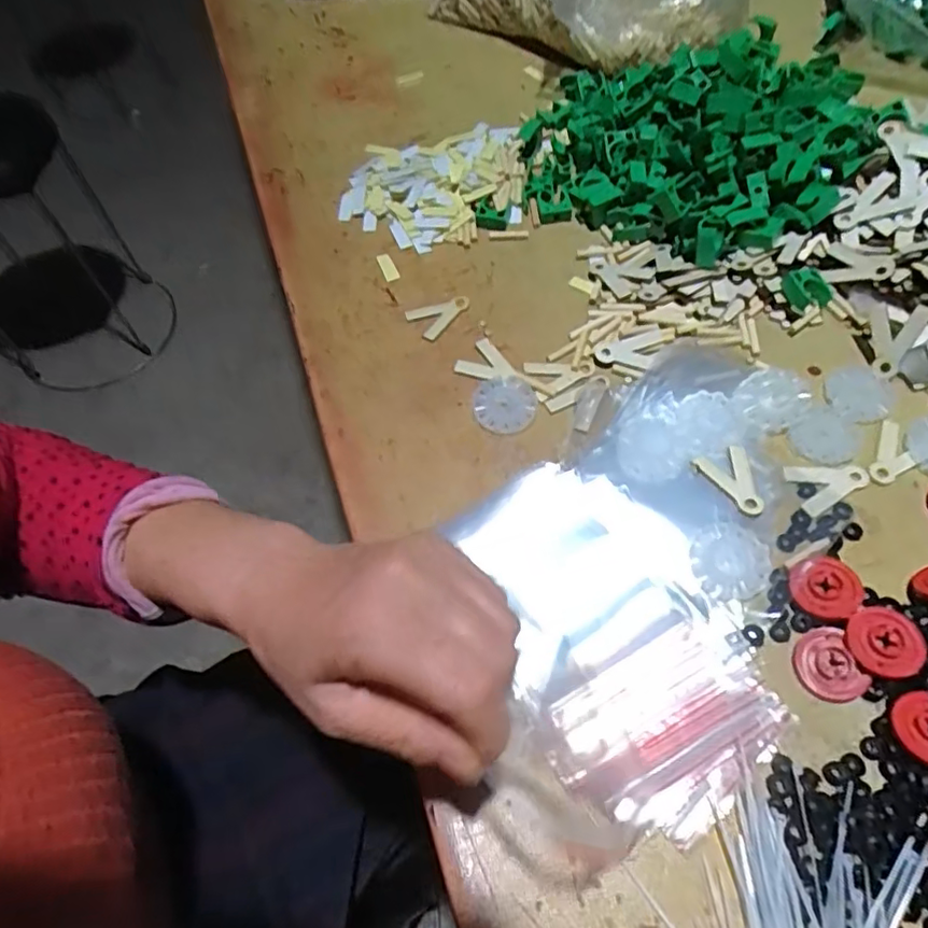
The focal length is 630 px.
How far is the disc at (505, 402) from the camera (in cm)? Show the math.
Endpoints: (471, 404), (538, 404)
Physical size ≈ 4.1 cm
Size in the image = 538 - 471 = 67 px
Depth = focal length · physical size / size in the image = 630 · 4.1 / 67 = 38.6 cm
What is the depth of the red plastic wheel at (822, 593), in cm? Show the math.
Endpoints: (789, 589), (864, 589)
Physical size ≈ 3.8 cm
Size in the image = 864 - 789 = 75 px
Depth = focal length · physical size / size in the image = 630 · 3.8 / 75 = 31.9 cm
